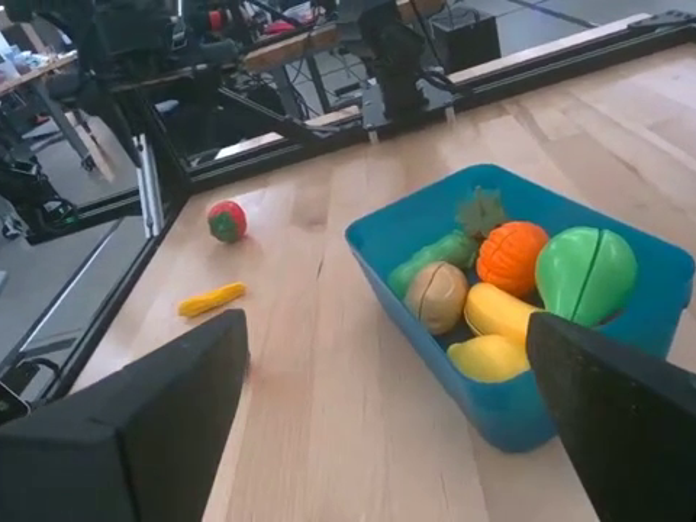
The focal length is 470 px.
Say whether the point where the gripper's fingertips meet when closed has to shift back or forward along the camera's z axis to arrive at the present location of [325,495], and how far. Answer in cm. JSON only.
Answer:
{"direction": "forward", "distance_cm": 15.4}

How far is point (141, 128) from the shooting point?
69.1cm

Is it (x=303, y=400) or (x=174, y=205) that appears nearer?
(x=303, y=400)

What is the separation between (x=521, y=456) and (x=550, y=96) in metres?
0.519

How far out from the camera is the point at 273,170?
2.383ft

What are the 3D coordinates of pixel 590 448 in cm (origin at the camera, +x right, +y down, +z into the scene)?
(4.4, 3.4, 8.5)

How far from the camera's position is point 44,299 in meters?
2.894

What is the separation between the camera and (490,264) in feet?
1.020

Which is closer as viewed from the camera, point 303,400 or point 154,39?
point 303,400

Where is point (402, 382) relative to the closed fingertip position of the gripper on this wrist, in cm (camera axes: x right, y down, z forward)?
(2.5, 6.1, 20.2)

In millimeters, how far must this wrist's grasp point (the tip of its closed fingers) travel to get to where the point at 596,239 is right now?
187

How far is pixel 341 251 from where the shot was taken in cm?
46.6

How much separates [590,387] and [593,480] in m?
0.017

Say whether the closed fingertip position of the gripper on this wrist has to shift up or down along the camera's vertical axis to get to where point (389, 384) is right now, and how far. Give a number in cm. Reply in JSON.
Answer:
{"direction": "down", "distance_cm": 6.3}

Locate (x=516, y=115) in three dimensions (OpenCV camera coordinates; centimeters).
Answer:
(21.4, -18.5, 59.8)

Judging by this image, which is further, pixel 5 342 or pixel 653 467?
pixel 5 342

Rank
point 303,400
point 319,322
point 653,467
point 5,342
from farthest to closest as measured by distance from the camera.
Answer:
point 5,342
point 319,322
point 303,400
point 653,467

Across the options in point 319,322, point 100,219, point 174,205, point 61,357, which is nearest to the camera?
point 319,322

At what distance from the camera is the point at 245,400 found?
0.342 m

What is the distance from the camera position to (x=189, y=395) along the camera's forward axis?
2.76 inches

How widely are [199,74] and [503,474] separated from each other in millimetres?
446

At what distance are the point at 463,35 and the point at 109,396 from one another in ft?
8.483

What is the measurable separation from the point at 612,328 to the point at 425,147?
17.11 inches

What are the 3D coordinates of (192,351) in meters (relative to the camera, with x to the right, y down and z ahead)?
(-0.026, 0.015, 0.079)

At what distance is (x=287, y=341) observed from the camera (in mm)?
382

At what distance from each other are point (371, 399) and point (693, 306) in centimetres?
20.5

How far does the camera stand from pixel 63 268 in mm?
3206
